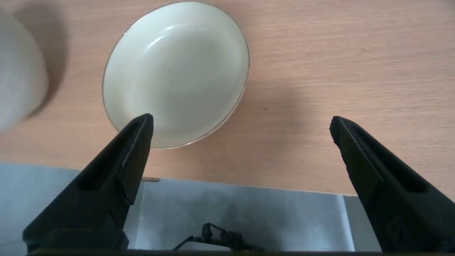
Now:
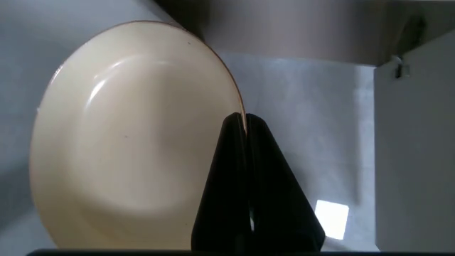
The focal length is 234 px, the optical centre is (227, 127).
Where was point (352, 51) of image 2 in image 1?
hidden
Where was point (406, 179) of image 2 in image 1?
out of view
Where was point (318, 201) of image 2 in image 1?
out of view
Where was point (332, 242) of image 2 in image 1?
out of view
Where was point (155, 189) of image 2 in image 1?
out of view
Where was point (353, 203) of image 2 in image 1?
out of view
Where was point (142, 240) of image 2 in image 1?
out of view
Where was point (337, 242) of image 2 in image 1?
out of view
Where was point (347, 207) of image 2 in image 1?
out of view
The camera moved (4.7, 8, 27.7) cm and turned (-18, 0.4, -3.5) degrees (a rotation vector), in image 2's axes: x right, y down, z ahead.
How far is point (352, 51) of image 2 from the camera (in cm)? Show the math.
In image 1: hidden, so can't triangulate
Estimated depth ≈ 48.3 cm
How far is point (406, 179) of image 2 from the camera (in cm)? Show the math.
In image 1: out of view, so can't triangulate
Estimated depth ≈ 36.0 cm
